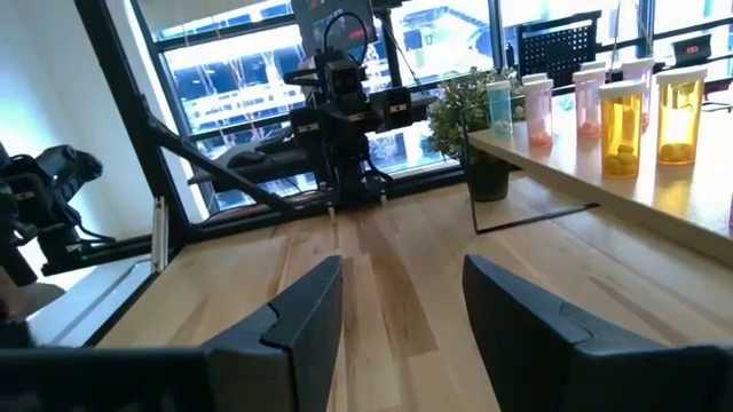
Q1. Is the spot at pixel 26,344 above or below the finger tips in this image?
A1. Below

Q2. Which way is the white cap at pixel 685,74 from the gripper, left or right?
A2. right

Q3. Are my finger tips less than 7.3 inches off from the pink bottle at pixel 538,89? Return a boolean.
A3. False

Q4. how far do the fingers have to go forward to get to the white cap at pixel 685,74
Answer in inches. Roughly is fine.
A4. 6

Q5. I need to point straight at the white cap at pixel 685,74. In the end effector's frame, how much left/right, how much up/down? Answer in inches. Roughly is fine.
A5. 7 right, then 2 up

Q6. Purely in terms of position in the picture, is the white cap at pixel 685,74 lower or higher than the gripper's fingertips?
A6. Higher

